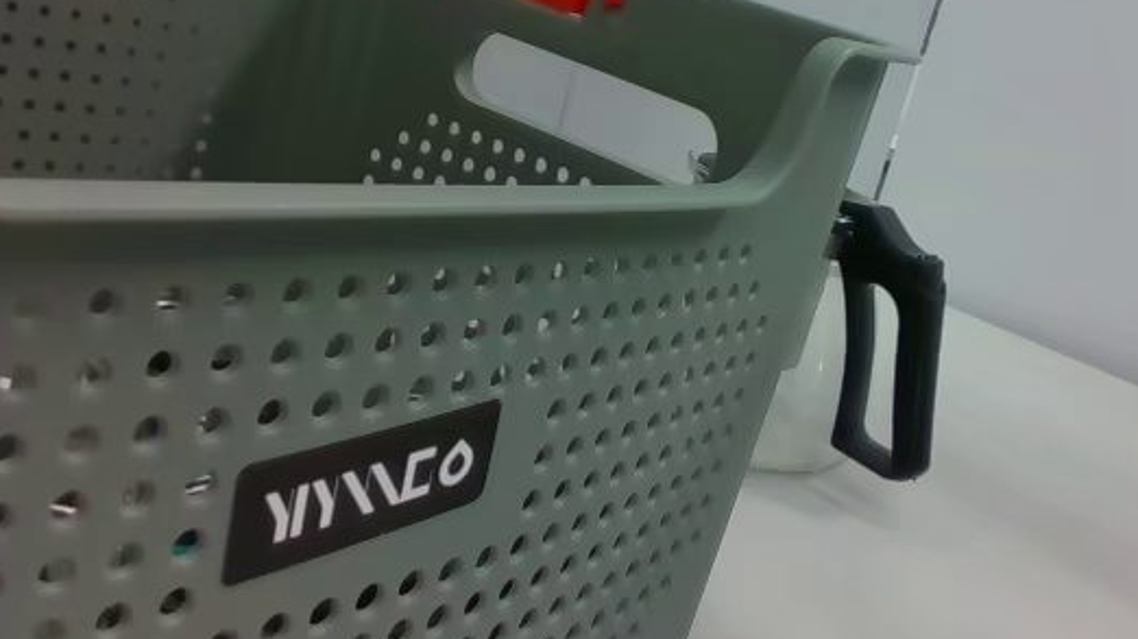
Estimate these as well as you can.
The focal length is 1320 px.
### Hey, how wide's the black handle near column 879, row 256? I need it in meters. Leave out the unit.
0.039

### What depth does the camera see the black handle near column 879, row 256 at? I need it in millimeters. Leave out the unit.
534

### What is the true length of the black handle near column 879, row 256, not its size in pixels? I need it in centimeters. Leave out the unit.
10.7

